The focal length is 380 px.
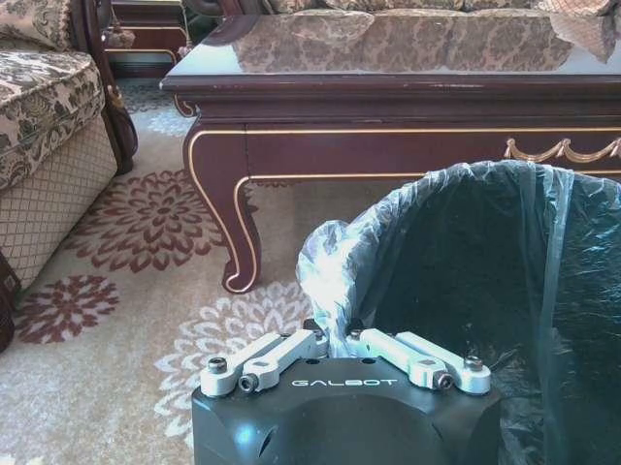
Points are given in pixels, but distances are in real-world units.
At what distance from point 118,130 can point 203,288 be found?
756 millimetres

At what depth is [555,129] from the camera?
0.73 metres

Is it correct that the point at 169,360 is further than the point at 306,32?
No

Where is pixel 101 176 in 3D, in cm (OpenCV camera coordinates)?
(-68.8, -20.0, 123.6)

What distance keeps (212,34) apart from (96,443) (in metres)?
0.91

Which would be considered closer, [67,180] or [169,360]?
[169,360]

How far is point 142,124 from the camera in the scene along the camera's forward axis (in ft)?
6.04

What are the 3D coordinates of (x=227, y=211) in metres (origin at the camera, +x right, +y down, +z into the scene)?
(-0.178, -0.055, 0.802)

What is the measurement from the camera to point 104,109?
4.100ft

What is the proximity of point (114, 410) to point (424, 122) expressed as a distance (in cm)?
77.9

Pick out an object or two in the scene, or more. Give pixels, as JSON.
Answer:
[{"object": "bag", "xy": [334, 267]}]

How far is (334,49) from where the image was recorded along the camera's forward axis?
795 millimetres

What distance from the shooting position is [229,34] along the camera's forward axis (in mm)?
944

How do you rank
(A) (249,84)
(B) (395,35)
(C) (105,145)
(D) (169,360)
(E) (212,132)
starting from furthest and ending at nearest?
(C) (105,145) → (B) (395,35) → (D) (169,360) → (E) (212,132) → (A) (249,84)

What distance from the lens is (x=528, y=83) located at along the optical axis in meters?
0.64

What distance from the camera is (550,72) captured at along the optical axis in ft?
2.15

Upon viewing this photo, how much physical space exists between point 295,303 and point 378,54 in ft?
1.88

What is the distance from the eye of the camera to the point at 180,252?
1.07 metres
